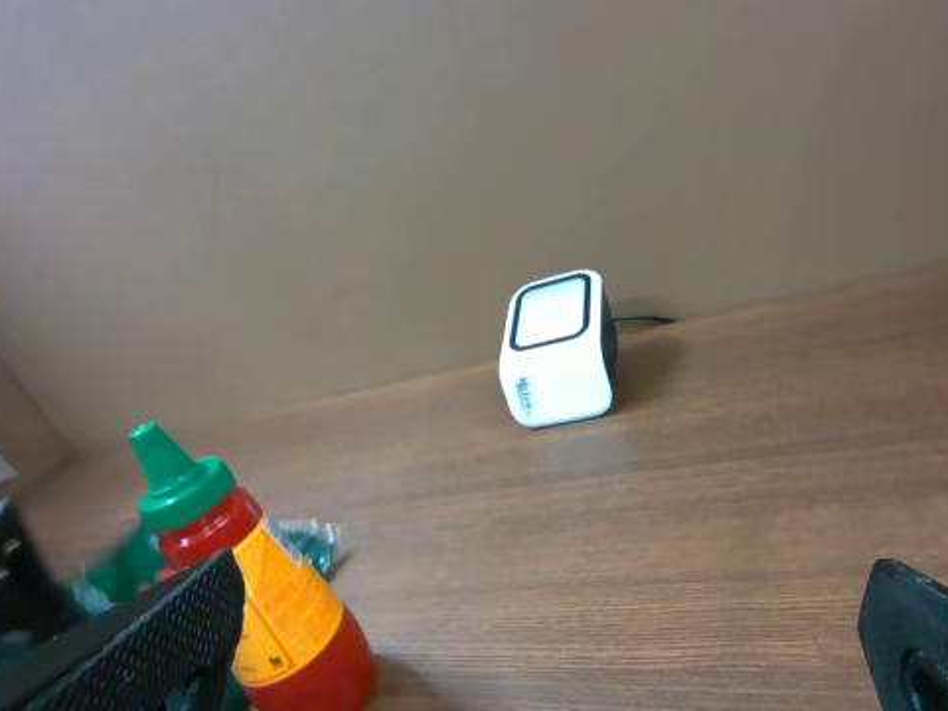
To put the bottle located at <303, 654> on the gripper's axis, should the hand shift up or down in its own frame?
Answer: down
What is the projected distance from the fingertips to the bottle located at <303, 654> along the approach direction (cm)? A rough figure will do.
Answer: 15 centimetres
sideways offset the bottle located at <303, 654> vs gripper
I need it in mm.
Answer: left: 122 millimetres
